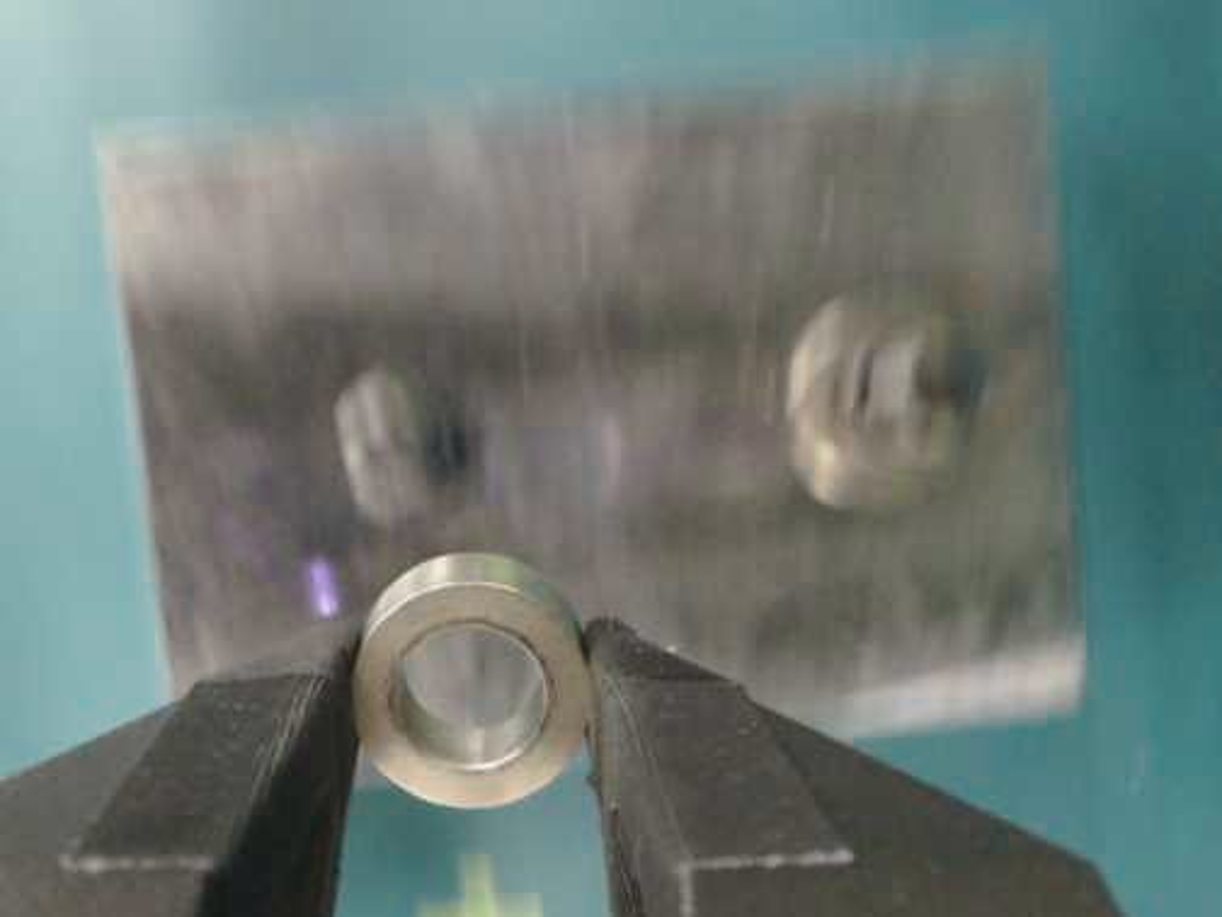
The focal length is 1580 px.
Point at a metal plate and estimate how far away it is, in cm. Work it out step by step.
Position in the image: (651, 268)
Edge pixels: (147, 465), (1065, 385)
Span in the image = √((1065 - 147)² + (465 - 385)²) = 921 px
Actual span ≈ 14.8 cm
Depth = focal length · actual span / span in the image = 1580 · 14.8 / 921 = 25.4 cm
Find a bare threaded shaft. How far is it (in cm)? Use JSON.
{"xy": [398, 445], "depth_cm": 19.7}
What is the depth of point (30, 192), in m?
0.275
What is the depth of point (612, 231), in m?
0.250
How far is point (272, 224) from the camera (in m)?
0.250
